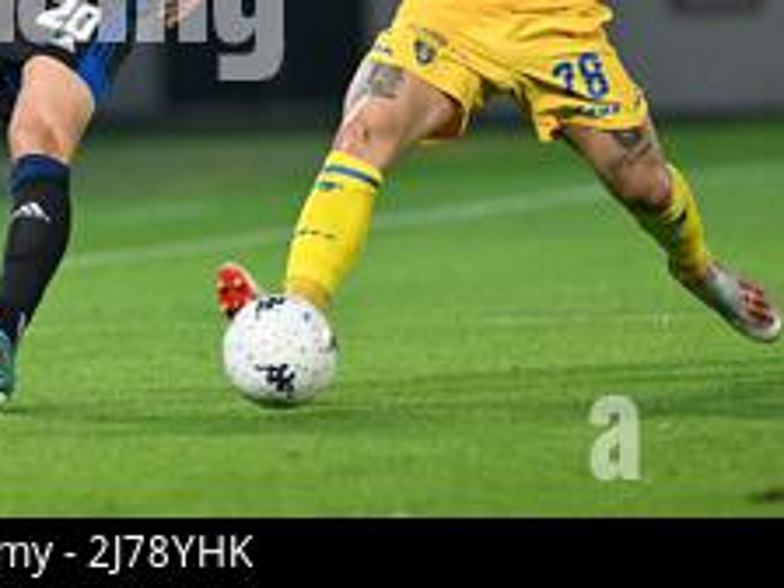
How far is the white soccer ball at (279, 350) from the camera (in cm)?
1004.7
